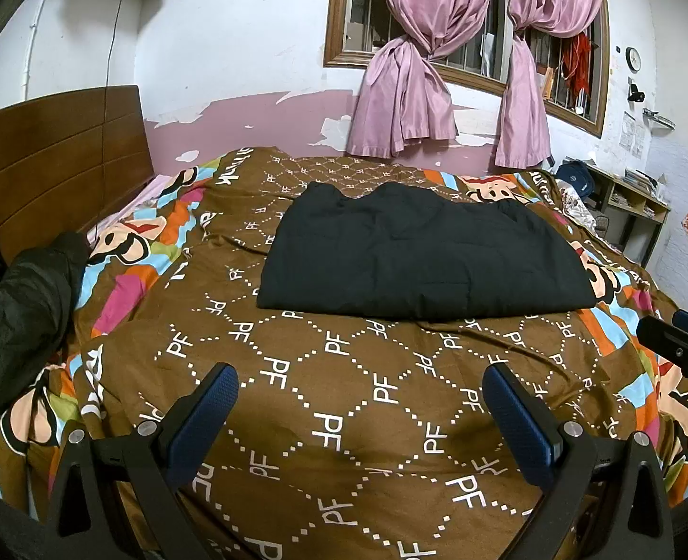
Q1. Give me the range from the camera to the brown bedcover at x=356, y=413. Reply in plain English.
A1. The range from the camera to the brown bedcover at x=356, y=413 is 24 cm.

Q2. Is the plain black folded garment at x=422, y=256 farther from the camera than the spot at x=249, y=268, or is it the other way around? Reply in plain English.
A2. Seen from the camera, of the plain black folded garment at x=422, y=256 and the spot at x=249, y=268 the further one is the spot at x=249, y=268.

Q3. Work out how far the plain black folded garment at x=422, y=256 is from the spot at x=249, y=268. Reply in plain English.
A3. The Euclidean distance from the plain black folded garment at x=422, y=256 to the spot at x=249, y=268 measures 26 cm.

